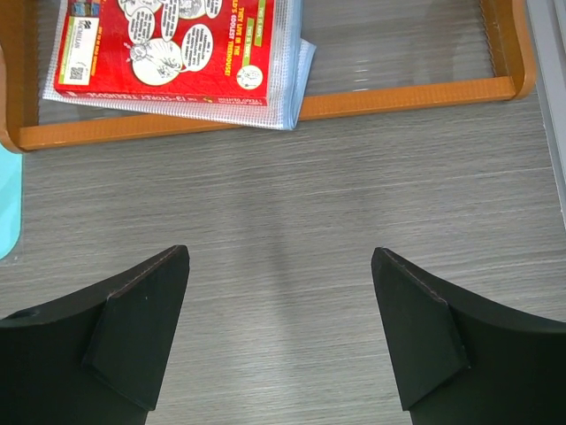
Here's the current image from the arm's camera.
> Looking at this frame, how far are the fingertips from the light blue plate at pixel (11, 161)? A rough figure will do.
34cm
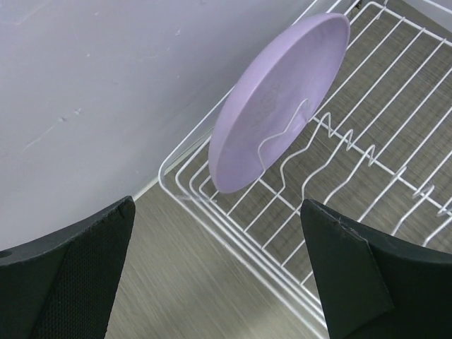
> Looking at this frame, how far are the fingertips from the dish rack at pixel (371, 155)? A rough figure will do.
27cm
